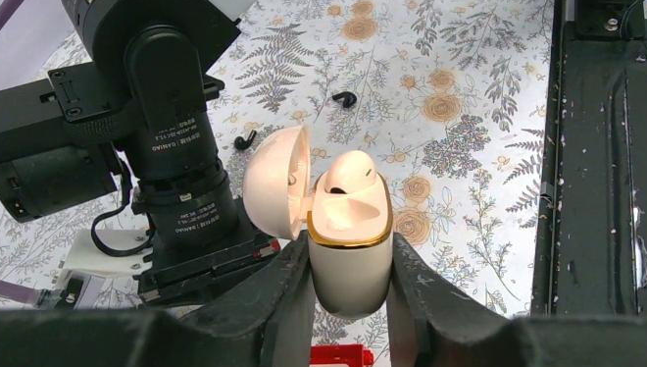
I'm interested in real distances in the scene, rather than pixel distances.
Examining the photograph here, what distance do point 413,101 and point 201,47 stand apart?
0.29 meters

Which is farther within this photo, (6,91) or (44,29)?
(44,29)

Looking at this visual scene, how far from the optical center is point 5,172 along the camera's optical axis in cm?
23.1

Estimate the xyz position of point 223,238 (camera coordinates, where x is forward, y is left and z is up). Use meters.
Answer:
(0.301, 0.070, -0.039)

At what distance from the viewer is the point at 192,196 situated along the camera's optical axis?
11.07 inches

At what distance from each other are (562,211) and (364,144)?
0.21 m

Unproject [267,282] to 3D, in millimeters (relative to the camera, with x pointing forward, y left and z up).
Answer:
(97, 13, -22)

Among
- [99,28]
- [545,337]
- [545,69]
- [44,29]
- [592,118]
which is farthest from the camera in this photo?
[44,29]

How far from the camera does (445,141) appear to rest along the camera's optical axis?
43.3cm

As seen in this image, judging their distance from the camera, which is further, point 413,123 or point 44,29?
point 44,29

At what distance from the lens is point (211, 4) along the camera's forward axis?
21.9 centimetres

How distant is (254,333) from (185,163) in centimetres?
22.2

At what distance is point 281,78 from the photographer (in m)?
0.54

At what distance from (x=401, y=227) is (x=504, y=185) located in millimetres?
107

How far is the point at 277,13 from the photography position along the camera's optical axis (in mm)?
604

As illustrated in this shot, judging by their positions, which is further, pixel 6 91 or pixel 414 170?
pixel 414 170

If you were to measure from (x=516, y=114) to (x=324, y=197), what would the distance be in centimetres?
37.9

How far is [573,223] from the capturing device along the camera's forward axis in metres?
0.36

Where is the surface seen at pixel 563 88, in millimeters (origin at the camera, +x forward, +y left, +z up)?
(432, -257, 102)

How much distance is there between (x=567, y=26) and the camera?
18.60 inches

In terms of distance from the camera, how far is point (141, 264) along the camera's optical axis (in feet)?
0.98

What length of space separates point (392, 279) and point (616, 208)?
0.34 m

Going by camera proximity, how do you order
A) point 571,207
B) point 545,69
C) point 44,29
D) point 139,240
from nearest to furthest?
point 139,240
point 571,207
point 545,69
point 44,29
